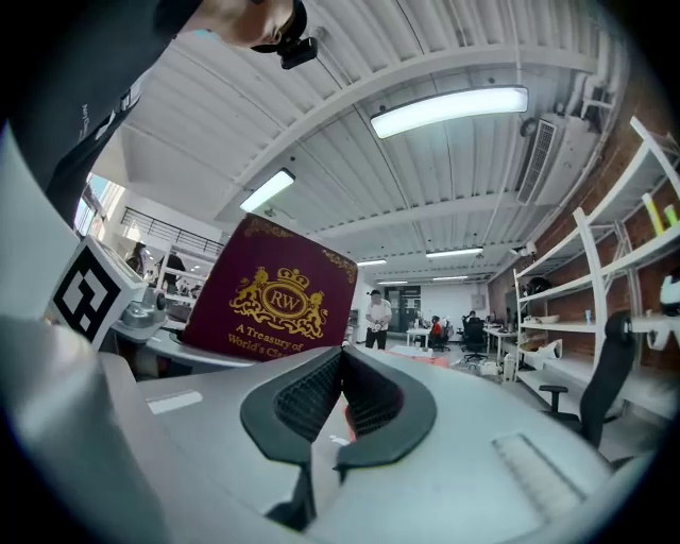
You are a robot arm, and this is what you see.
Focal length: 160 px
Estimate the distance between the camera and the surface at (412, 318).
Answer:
575 cm
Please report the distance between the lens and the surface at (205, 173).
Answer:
183 cm
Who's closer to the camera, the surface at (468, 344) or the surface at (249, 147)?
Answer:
the surface at (249, 147)
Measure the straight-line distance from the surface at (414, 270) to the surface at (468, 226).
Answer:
314 cm
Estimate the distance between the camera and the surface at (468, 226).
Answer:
269 cm
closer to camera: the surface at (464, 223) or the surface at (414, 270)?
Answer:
the surface at (464, 223)
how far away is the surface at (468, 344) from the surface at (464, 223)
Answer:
336 cm
